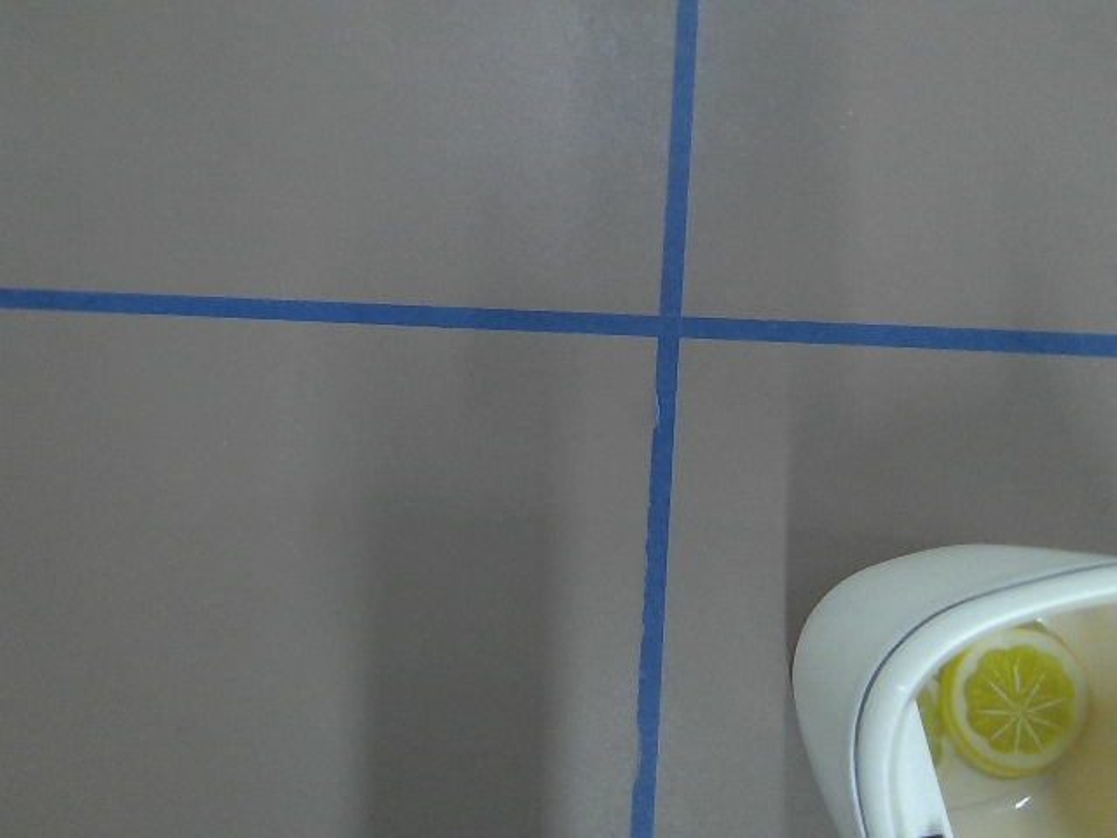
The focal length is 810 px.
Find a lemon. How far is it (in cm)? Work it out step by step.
Pixel: (1014, 690)
Edge pixels: (954, 743), (1076, 662)
Apparent span = sqrt((1076 - 954)^2 + (743 - 662)^2) = 146 px
True span ≈ 6.2 cm
Depth = focal length * true span / apparent span = 810 * 6.2 / 146 = 34.4 cm
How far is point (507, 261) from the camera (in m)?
0.382
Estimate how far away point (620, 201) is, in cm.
37.9
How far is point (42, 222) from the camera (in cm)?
40.3
